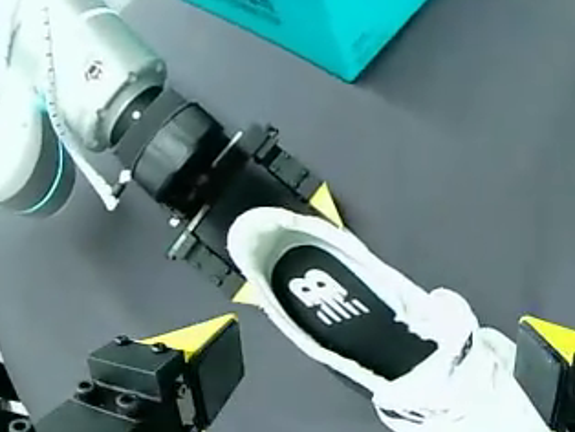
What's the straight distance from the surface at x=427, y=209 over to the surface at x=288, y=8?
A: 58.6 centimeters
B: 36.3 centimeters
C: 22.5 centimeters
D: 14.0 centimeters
C: 22.5 centimeters
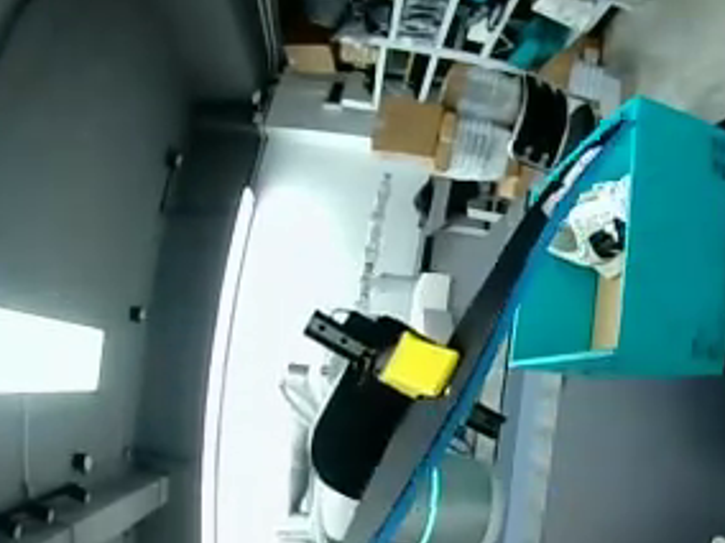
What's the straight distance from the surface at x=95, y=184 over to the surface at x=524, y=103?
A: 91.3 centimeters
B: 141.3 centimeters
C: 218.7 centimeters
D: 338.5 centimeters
D: 338.5 centimeters
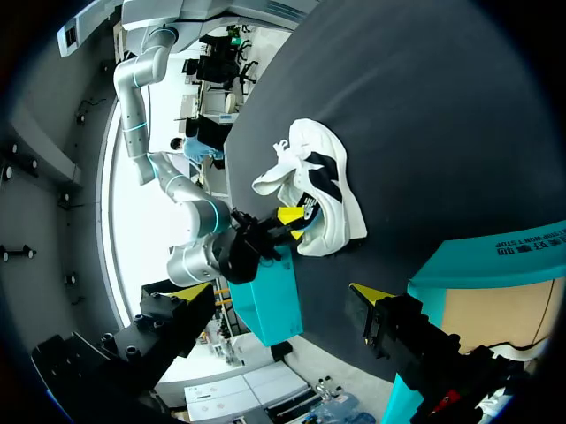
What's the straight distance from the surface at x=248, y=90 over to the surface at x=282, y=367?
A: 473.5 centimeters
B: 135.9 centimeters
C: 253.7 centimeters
A: 473.5 centimeters
